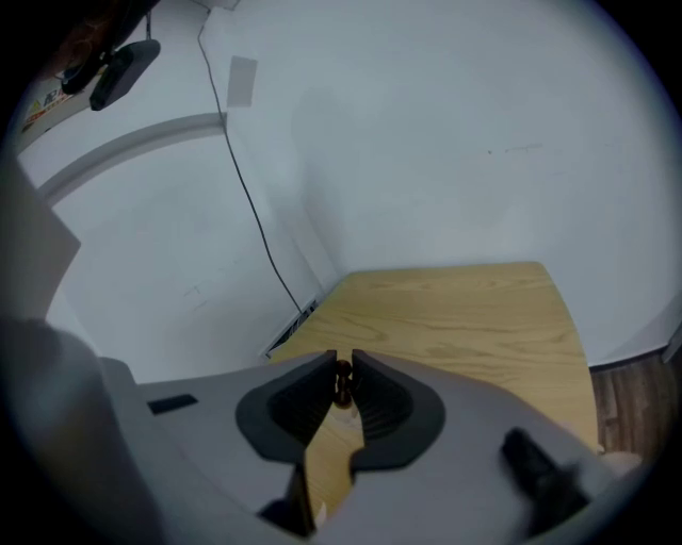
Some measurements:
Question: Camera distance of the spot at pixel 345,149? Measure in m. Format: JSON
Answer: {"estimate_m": 0.381}

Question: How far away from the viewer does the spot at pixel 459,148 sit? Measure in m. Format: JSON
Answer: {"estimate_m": 0.249}

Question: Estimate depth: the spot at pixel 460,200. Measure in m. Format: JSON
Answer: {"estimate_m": 0.310}

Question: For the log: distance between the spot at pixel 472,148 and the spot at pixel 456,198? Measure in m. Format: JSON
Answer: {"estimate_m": 0.119}

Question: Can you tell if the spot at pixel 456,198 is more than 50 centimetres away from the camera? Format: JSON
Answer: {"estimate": false}

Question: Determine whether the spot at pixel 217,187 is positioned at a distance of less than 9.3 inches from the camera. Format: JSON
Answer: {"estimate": false}

